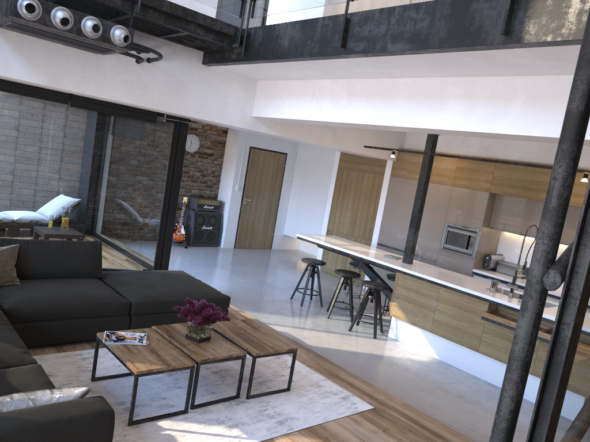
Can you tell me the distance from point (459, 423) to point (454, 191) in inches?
163

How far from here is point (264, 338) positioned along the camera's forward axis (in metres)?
3.95

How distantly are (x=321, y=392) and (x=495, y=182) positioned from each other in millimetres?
4581

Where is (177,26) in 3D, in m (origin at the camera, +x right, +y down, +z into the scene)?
(-1.12, -1.94, 4.90)

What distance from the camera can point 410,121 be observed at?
466 cm

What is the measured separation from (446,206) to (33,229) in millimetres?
5666

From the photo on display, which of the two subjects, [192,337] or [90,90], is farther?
[90,90]

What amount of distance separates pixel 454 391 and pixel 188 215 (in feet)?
21.4

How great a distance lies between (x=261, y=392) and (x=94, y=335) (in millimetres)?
1460

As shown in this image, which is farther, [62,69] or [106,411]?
[62,69]

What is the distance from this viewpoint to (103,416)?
2.10 metres

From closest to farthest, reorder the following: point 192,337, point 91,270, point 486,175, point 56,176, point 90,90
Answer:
point 192,337 < point 91,270 < point 90,90 < point 56,176 < point 486,175

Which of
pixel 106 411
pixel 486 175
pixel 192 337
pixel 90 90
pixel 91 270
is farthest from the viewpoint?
pixel 486 175

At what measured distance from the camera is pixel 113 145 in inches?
244

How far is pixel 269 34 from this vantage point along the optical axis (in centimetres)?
496

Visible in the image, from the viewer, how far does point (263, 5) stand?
5037 millimetres

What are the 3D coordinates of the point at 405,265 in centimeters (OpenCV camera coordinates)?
(139, 46, 644)

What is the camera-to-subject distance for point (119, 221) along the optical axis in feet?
20.9

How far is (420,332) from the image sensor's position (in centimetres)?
605

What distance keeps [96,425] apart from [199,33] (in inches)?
159

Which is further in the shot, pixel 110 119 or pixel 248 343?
pixel 110 119

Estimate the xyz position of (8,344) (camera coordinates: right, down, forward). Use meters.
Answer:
(-1.71, 0.69, 3.04)

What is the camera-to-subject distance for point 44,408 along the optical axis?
80.5 inches
